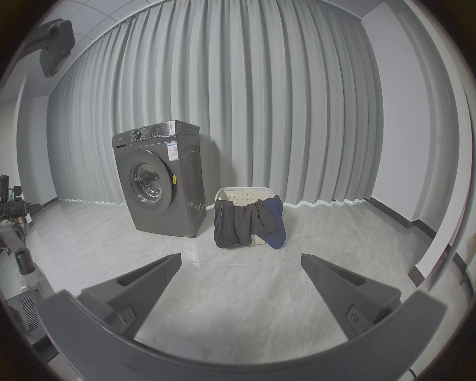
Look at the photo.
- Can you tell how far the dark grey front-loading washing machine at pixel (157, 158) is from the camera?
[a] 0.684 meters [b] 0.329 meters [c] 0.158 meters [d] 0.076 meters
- [a] 0.684 meters
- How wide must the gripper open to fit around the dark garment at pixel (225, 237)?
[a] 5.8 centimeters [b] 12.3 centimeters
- [b] 12.3 centimeters
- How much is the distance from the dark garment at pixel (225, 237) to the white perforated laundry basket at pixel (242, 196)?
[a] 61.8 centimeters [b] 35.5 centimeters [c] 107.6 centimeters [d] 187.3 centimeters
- [b] 35.5 centimeters
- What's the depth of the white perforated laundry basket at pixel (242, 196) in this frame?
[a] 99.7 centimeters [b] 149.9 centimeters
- [a] 99.7 centimeters
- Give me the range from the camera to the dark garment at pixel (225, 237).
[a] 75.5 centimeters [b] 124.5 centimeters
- [a] 75.5 centimeters
